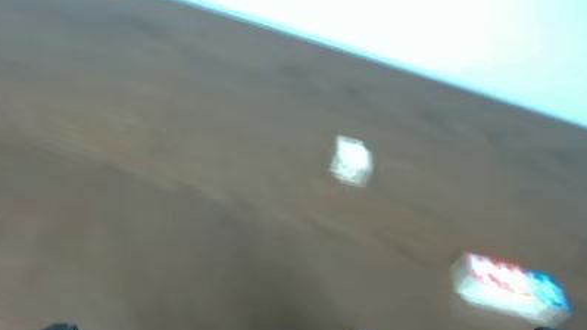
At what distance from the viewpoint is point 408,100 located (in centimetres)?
66.1

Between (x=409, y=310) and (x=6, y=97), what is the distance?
0.446m

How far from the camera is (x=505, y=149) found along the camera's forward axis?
0.638 m

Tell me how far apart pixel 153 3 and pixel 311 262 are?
0.448m

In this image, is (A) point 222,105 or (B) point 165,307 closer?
(B) point 165,307

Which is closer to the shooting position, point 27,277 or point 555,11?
point 27,277

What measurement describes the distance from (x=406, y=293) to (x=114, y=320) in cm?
25.3

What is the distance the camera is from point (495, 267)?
0.444 metres

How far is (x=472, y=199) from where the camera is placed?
549 mm

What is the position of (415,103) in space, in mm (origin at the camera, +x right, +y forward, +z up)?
(168, 659, 84)

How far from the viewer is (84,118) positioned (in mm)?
492

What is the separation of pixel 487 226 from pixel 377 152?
149 millimetres

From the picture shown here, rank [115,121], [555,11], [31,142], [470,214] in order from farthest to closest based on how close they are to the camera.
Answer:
1. [555,11]
2. [470,214]
3. [115,121]
4. [31,142]

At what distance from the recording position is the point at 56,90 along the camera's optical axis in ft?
1.673

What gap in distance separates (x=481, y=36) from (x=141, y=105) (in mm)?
478

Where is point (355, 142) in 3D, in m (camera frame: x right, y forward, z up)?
(0.074, 0.571, 0.027)

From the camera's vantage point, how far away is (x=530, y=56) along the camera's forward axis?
27.31 inches

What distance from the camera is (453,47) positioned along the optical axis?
0.702 metres

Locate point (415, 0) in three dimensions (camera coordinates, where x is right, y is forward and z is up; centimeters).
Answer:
(17.0, 66.8, 22.7)

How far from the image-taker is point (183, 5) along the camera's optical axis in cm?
69.2

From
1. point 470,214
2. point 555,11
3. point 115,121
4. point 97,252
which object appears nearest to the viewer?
point 97,252

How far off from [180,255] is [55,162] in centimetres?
15.2
